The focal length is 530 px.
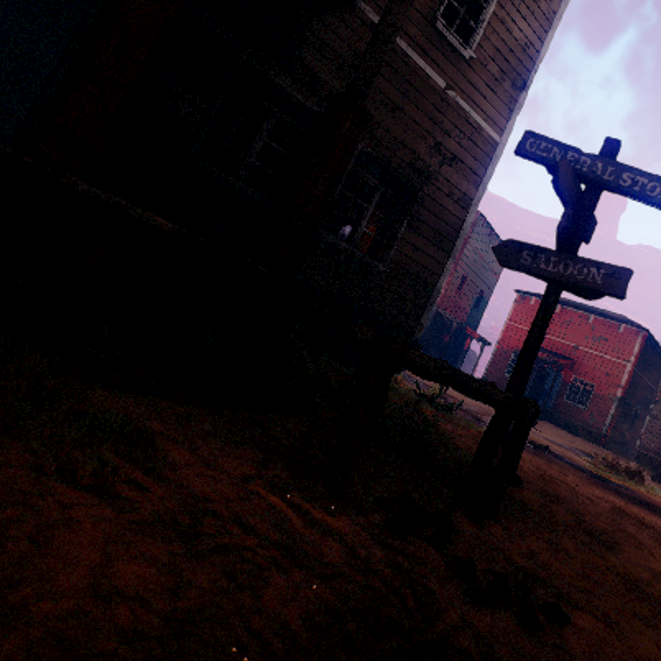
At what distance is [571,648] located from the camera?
2.30 m

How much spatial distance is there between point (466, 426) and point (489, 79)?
617 cm

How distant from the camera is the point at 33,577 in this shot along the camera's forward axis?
1.49m

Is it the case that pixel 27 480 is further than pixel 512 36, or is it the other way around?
pixel 512 36

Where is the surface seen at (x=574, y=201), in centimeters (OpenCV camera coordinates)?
(218, -115, 430)

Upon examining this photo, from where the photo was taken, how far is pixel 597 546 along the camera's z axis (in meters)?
4.54

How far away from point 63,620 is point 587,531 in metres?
4.93

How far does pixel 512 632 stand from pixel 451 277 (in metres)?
32.9

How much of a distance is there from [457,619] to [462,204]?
7.77 m

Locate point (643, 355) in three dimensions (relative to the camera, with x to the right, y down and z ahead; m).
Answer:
(17.92, 1.44, 27.96)

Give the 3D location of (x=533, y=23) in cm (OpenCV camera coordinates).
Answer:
(373, -563, 865)

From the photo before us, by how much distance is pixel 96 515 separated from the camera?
1.88m

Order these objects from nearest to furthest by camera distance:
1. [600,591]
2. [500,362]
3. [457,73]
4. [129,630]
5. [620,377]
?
[129,630]
[600,591]
[457,73]
[620,377]
[500,362]

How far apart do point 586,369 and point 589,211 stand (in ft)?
89.5

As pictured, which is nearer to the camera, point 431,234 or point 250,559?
point 250,559

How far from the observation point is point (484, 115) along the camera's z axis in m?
8.65

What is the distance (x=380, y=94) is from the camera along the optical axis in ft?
24.8

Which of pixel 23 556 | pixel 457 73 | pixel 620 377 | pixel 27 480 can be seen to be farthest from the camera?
pixel 620 377

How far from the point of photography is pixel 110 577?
164 cm

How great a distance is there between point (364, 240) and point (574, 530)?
7.60 meters

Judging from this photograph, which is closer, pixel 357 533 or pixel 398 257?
pixel 357 533

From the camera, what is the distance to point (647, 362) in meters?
28.7

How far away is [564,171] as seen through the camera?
3.97 meters
